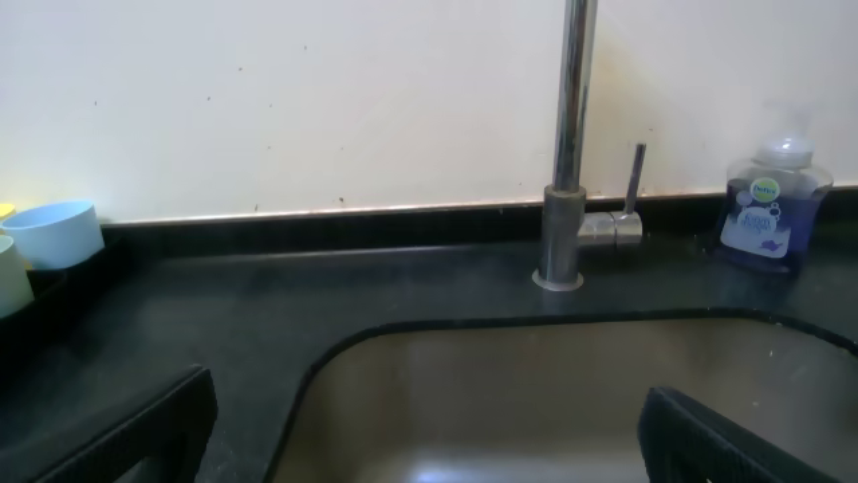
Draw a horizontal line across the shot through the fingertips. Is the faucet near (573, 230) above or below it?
Above.
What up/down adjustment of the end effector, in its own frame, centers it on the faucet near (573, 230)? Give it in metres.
Down by 0.108 m.
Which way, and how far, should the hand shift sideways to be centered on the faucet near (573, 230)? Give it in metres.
Right by 0.133 m.
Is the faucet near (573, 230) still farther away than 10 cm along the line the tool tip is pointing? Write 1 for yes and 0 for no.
1
